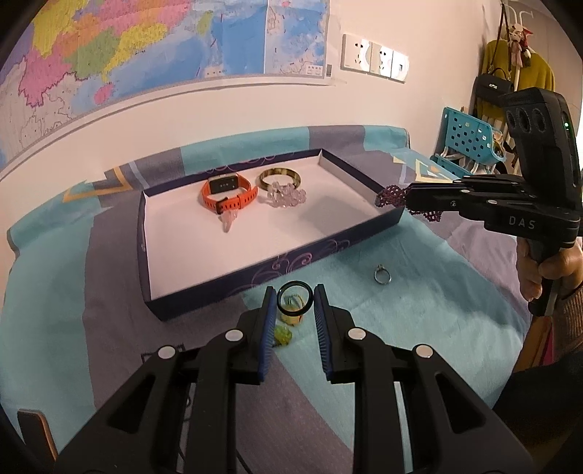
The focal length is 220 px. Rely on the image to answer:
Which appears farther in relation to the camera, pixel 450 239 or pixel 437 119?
pixel 437 119

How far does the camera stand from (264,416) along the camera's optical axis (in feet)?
0.38

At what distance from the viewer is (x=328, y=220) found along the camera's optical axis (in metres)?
0.27

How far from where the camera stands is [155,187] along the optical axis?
26.0cm

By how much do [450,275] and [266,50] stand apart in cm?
44.7

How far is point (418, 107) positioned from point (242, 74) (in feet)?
1.93

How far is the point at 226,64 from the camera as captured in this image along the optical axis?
281mm

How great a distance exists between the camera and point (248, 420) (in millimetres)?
111

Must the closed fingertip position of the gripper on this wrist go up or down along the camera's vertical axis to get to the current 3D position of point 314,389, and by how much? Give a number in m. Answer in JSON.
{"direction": "down", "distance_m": 0.076}

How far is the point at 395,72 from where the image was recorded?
1.447 ft

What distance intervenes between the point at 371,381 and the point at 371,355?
0.01 m

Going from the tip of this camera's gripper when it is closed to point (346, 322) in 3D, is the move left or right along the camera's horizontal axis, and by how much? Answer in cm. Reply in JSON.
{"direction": "right", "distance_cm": 2.3}

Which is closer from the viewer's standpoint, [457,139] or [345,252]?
[345,252]

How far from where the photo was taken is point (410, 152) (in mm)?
507

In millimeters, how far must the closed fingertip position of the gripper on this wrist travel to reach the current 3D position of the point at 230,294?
77

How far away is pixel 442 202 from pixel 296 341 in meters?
0.15

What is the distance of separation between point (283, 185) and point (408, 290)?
204 mm

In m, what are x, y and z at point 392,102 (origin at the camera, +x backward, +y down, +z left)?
(-0.511, -0.376, -0.282)

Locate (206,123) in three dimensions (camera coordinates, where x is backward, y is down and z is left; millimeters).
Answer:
(-333, -194, 151)

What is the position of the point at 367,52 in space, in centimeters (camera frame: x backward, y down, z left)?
(-37.0, -42.4, -17.2)

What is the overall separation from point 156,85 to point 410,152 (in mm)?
593

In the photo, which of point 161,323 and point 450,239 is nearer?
point 161,323

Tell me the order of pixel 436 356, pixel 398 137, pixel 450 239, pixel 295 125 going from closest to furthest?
pixel 436 356 < pixel 450 239 < pixel 295 125 < pixel 398 137

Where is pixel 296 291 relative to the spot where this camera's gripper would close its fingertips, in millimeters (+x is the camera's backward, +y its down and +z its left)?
(-11, 2, -2)

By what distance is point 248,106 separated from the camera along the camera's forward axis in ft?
1.16

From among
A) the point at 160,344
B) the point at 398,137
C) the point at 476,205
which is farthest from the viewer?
the point at 398,137

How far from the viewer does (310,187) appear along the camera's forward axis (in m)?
0.33
